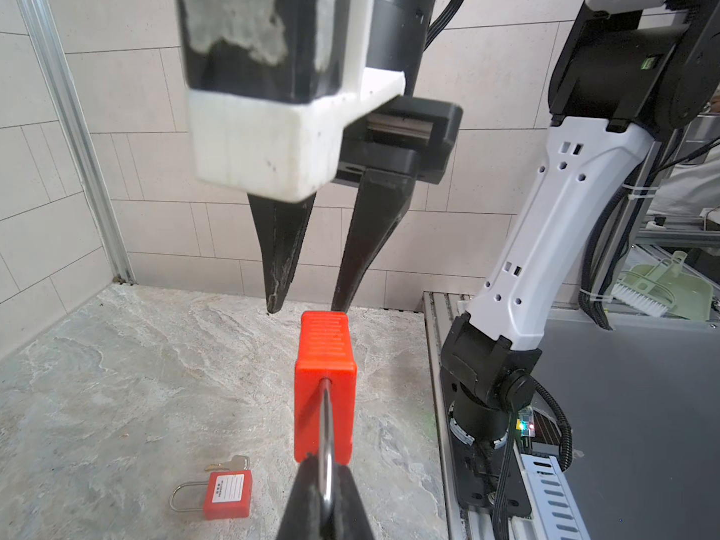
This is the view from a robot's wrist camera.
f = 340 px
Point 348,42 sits three inches from the camera.
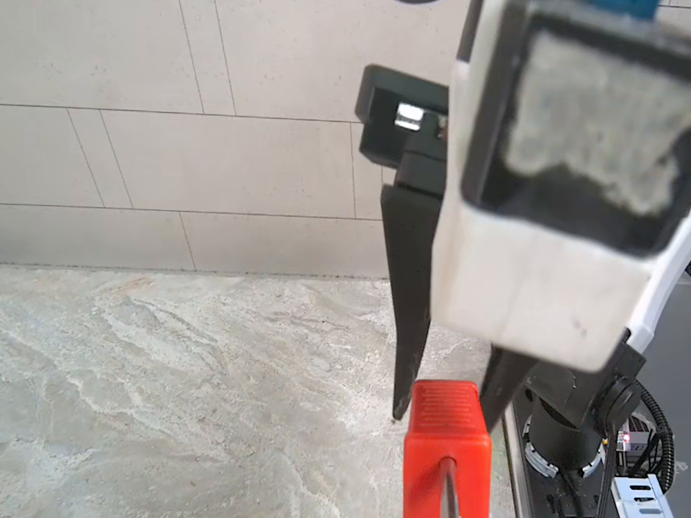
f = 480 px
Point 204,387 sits twenty inches from the camera.
